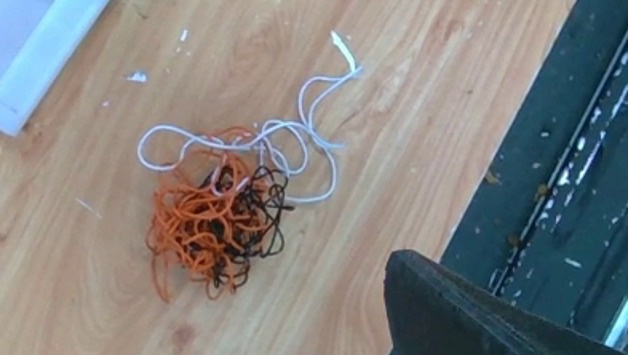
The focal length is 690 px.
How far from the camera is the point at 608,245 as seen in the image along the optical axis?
1.448ft

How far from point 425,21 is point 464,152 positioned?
8.7cm

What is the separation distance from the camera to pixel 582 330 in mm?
436

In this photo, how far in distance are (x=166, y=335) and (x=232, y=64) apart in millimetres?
181

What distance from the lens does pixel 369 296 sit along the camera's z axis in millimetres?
438

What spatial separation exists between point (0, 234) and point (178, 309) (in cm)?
13.3

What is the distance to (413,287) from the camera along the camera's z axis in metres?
0.13

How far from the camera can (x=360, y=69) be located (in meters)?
0.45

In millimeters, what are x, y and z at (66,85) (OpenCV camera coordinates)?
(-170, -63, 452)

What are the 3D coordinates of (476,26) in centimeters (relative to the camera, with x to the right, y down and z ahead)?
(9.9, -9.5, 45.7)

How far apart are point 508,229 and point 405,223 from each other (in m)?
0.06

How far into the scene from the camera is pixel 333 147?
17.63 inches

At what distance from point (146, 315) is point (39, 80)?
0.17 metres

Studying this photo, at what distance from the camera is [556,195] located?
44.6cm

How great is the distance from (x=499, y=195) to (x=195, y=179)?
0.19m

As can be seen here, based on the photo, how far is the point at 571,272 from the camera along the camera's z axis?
43.9 cm

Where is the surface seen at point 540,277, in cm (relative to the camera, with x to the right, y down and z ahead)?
(13.1, 5.9, 44.0)

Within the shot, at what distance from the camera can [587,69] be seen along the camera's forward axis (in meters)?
0.46
